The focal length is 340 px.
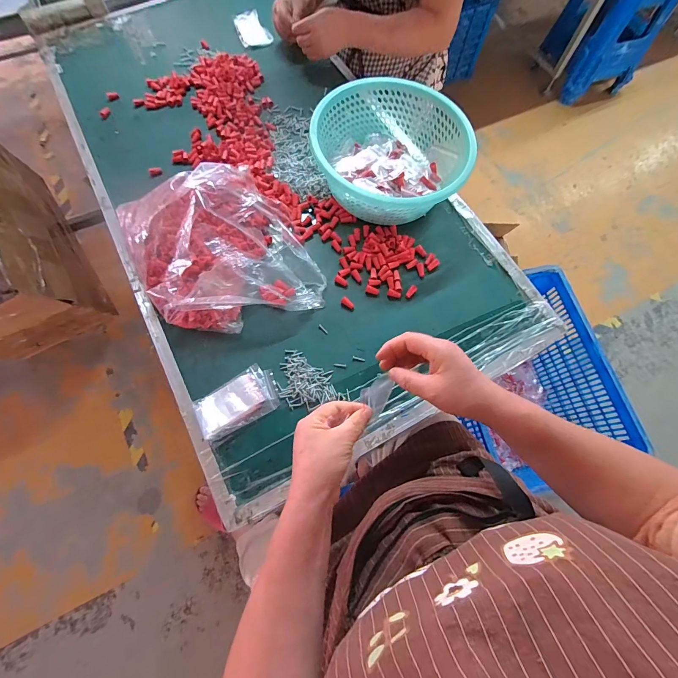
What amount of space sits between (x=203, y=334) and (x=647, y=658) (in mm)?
563

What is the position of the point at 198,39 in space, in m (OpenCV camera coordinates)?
(-0.340, -0.724, 0.819)

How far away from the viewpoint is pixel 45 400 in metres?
1.26

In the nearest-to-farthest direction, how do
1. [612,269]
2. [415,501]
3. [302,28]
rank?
[415,501] < [302,28] < [612,269]

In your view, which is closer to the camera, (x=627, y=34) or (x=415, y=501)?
(x=415, y=501)

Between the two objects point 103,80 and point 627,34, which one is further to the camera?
point 627,34

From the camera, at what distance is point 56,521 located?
1.11 metres

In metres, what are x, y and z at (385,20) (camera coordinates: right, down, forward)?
(0.101, -0.688, 0.735)

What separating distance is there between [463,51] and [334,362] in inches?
82.42

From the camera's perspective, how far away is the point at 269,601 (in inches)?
11.99

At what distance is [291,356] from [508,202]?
1544 mm

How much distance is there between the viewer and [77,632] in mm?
1023

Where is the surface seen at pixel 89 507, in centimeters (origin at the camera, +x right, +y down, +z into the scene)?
(-82.5, 55.7, 112.3)

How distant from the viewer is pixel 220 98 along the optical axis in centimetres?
72.0

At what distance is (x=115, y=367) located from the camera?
1.31 meters

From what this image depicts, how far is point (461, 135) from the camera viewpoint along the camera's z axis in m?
0.59

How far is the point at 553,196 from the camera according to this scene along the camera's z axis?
1.63 m

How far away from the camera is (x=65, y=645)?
100.4 cm

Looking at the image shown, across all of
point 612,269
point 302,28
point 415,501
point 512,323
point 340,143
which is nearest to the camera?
point 415,501

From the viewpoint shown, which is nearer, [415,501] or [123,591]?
[415,501]

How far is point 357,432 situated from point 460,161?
20.04 inches

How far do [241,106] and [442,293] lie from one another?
58.6cm

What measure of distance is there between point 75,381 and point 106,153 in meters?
0.94
